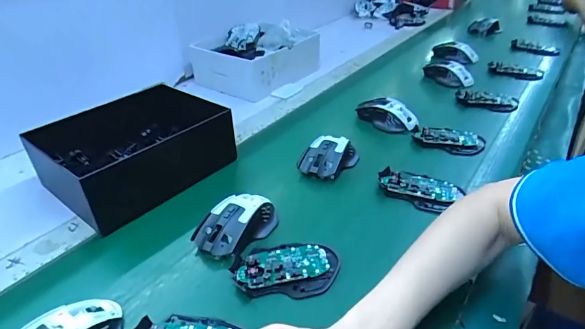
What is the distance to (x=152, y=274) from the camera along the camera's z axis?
1.430 feet

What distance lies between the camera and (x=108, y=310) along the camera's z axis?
0.384 meters

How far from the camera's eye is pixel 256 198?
1.616 ft

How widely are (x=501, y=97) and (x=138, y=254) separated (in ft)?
2.299

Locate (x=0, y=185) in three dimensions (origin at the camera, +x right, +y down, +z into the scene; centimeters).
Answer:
(-44.9, 3.2, 60.8)

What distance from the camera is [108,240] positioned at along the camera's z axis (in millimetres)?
482

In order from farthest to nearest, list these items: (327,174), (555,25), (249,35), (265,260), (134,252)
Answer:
(555,25) > (249,35) > (327,174) > (134,252) > (265,260)

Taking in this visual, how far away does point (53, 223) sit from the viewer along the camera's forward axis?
0.511 metres

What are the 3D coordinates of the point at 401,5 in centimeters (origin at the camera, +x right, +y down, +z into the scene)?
(34.6, -50.2, 123.7)

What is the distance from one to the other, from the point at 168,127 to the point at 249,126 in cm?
13.9

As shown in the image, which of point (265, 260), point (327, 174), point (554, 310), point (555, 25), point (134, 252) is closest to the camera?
point (265, 260)

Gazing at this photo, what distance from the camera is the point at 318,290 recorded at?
0.409m

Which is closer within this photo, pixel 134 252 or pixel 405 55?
pixel 134 252

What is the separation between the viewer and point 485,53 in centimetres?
109.3

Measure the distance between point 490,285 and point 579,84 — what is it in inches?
25.05

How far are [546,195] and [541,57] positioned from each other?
0.804 meters

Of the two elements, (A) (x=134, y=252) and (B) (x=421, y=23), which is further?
(B) (x=421, y=23)

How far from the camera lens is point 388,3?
125.5 cm

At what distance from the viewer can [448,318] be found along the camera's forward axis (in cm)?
38.0

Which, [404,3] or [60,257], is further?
[404,3]

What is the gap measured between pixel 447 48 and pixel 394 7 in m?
0.414

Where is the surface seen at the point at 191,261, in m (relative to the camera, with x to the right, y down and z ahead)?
(-0.115, 0.110, 0.448)

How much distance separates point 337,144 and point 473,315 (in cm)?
28.8
